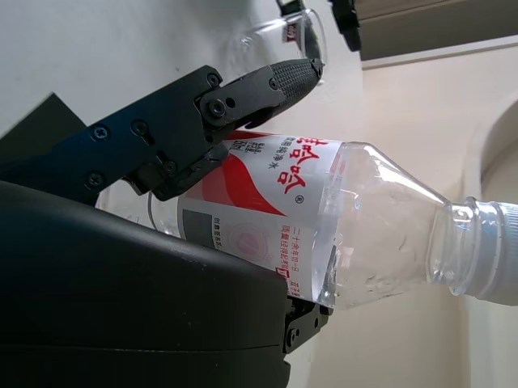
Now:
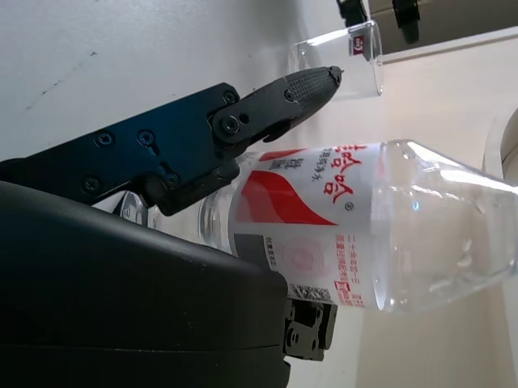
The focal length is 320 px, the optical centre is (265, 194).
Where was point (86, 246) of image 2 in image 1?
on the gripper
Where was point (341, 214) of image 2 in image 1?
moved
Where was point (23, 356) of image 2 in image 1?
on the gripper
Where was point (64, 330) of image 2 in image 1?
on the gripper
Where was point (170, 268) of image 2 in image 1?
on the gripper
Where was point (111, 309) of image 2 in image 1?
on the gripper
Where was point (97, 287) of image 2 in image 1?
on the gripper
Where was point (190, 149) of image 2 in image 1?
moved
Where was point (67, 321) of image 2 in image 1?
on the gripper
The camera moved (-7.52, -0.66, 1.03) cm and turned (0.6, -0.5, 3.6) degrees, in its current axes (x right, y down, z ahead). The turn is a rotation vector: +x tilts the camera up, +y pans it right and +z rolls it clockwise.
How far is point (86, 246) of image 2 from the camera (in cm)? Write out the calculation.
Match in image 1: it moves with the camera, so can't triangulate
Estimated depth ~ 5.2 cm
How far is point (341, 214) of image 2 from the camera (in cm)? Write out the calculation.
Match in image 1: it moved, so can't triangulate
Estimated depth ~ 8.6 cm
